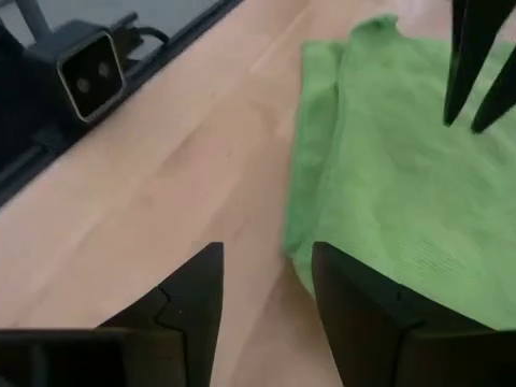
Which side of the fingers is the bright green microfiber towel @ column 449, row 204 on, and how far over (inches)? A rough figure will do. 4 in right
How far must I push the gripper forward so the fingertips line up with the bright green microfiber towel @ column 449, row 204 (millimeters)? around 90 mm
